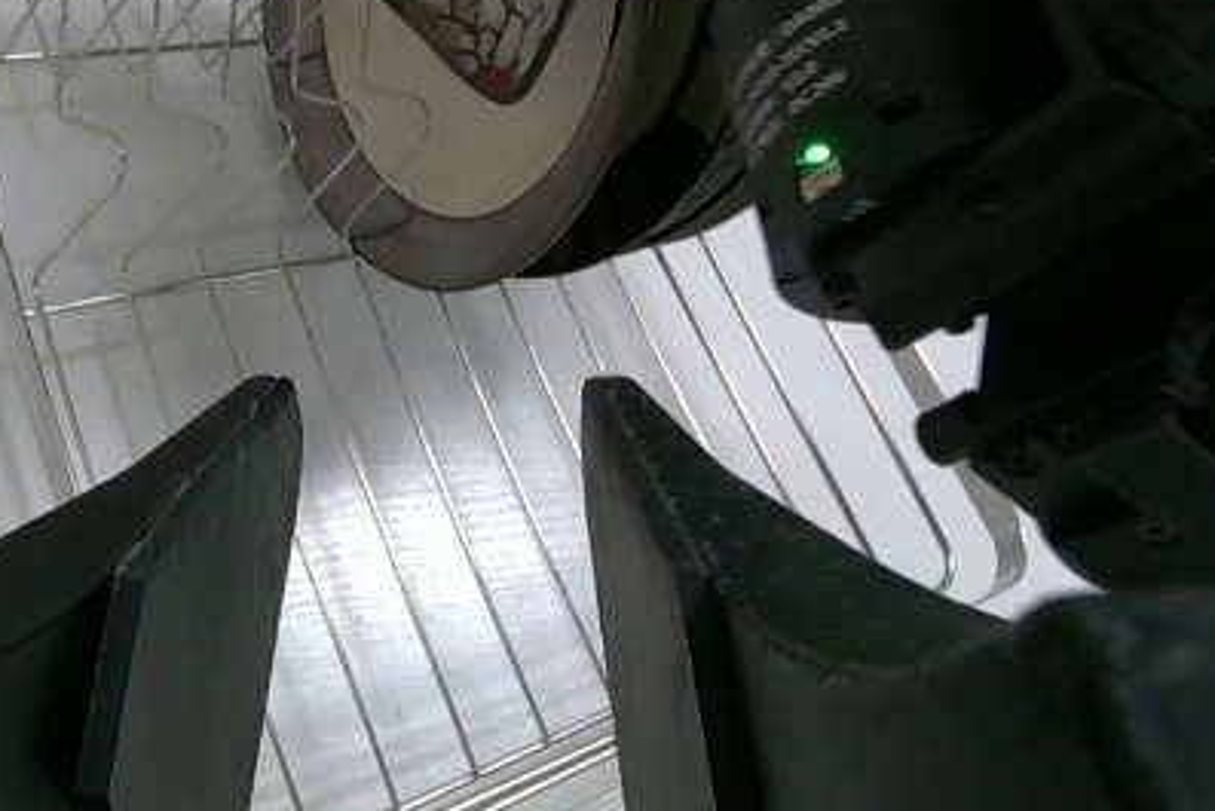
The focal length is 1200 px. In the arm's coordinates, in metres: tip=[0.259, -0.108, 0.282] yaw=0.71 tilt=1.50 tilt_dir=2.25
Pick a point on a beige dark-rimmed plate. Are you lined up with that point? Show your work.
Beige dark-rimmed plate: pixel (475, 127)
Where the gripper would land if lowered straight down: (109, 795)
Error right in the image ≈ 0.069 m
Error up in the image ≈ 0.194 m
Image right, in the arm's axes = (cos(yaw), sin(yaw)) = (cos(0.71), sin(0.71)) = (0.758, 0.652)
Image up, in the arm's axes = (-sin(yaw), cos(yaw)) = (-0.652, 0.758)
Move = error right * image right + error up * image up = 0.069 * (0.758, 0.652) + 0.194 * (-0.652, 0.758) = (-0.074, 0.192) m
Goal = tip + move = (0.259, -0.108) + (-0.074, 0.192) = (0.185, 0.084) m
Length of the move = sqrt((-0.074)^2 + 0.192^2) = 0.206 m
Lined up (within 0.02 m)? 0.206 >= 0.02, so no
